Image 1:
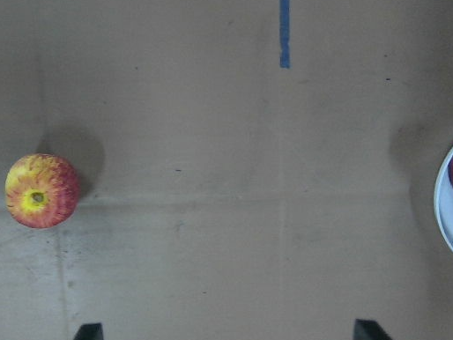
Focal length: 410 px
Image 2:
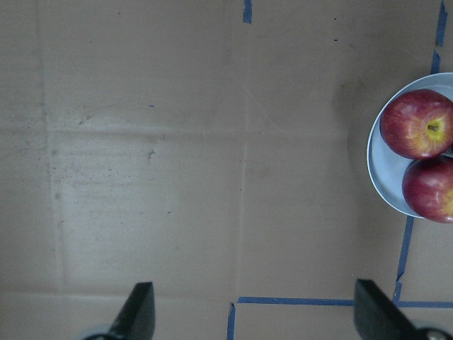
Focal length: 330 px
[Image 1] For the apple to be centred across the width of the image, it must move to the right.
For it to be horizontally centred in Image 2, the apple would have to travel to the left.
